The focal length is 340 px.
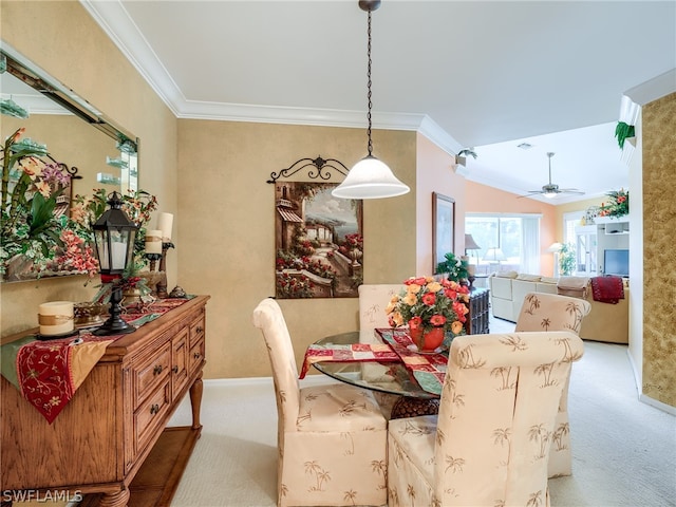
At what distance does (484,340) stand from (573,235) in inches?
403

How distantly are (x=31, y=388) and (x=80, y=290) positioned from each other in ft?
2.51

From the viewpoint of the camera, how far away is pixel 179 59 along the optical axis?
97.7 inches

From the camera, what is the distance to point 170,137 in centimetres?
308

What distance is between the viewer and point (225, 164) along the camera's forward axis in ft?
10.9

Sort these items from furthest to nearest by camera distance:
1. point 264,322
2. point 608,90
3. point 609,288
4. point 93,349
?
point 609,288
point 608,90
point 264,322
point 93,349

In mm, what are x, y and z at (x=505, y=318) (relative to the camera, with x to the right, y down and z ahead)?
(3057, 1186, 6266)

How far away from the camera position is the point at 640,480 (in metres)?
2.00

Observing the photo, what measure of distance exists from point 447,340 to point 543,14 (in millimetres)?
2017

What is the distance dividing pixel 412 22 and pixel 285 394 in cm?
225

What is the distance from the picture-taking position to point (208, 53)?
2.41 metres

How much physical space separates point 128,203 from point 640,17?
321 centimetres

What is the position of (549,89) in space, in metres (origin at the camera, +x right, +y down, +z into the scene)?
(1.81, -1.40, 2.93)

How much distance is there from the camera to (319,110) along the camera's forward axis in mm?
3365

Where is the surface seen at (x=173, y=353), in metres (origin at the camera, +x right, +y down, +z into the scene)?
(-0.83, 0.50, 1.73)

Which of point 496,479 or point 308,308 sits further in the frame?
point 308,308

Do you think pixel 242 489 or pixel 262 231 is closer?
pixel 242 489

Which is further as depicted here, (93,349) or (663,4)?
(663,4)

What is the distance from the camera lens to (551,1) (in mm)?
1900

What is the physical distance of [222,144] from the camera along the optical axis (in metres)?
3.33

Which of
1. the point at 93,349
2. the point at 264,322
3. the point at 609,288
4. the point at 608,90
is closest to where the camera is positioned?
the point at 93,349

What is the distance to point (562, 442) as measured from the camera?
77.9 inches

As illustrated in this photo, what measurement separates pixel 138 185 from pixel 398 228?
7.81ft
